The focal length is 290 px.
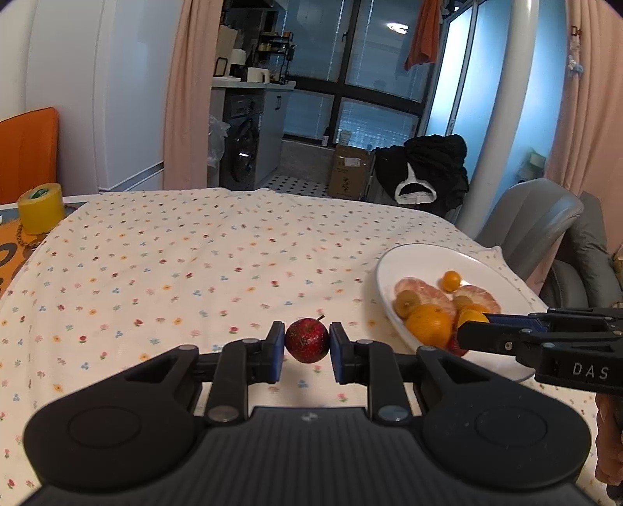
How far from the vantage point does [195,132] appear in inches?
42.04

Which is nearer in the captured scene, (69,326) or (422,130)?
(69,326)

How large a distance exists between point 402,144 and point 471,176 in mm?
1557

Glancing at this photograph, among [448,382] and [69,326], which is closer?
[448,382]

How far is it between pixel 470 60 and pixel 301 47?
1635 millimetres

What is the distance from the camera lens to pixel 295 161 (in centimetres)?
271.6

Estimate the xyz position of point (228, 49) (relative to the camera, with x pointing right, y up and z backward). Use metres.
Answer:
(-0.453, 1.200, -1.280)

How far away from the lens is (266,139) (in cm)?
216.7

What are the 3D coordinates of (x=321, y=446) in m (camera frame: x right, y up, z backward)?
(0.003, -0.037, -0.049)

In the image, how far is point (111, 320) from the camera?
0.207 m

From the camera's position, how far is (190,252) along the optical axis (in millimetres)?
310

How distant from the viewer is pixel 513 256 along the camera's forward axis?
93.9cm

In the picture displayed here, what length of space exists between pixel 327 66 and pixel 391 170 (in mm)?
1853

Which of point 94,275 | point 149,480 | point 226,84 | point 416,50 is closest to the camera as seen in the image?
point 149,480

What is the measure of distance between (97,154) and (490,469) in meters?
1.004

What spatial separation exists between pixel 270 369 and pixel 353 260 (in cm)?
26.5

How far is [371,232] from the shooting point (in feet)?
1.412

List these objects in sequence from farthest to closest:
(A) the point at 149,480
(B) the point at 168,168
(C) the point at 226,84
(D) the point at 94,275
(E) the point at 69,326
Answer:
(C) the point at 226,84
(B) the point at 168,168
(D) the point at 94,275
(E) the point at 69,326
(A) the point at 149,480

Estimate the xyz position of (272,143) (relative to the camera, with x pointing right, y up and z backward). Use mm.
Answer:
(-310, 1006, -2336)

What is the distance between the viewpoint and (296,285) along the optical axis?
0.296m

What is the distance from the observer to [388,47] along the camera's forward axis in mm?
2053

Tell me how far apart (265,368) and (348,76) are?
2.816 m

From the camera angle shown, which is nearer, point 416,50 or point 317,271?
point 317,271
